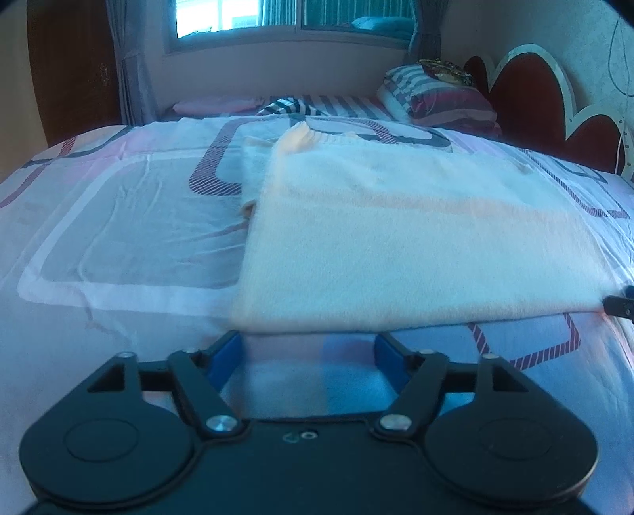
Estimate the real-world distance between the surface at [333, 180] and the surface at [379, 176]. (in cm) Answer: 4.9 centimeters.
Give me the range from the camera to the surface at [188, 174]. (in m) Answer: 0.292 meters.
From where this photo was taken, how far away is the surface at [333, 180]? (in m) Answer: 0.267 meters.
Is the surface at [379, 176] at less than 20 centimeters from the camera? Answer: Nope.
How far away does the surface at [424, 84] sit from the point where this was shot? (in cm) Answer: 117.4 centimeters.
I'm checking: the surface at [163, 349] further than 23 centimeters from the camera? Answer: Nope.
